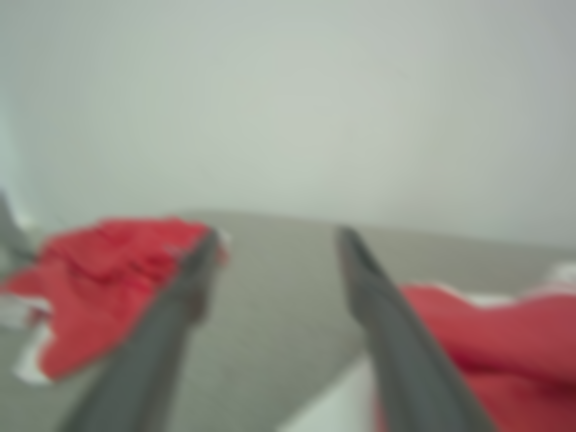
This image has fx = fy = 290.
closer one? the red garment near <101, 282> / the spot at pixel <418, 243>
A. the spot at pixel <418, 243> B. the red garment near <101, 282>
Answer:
B
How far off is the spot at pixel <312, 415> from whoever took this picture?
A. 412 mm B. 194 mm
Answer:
B
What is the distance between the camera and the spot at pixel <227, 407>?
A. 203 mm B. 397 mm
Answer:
A
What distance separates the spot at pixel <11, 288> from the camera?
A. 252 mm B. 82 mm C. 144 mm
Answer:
A
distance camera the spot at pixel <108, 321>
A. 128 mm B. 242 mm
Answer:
B
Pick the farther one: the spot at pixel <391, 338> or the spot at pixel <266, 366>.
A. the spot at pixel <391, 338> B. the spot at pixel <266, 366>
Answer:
B
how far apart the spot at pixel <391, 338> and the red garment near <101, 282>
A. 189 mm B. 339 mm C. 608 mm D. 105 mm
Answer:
B
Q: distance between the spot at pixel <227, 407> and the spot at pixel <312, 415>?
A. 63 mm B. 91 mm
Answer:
A
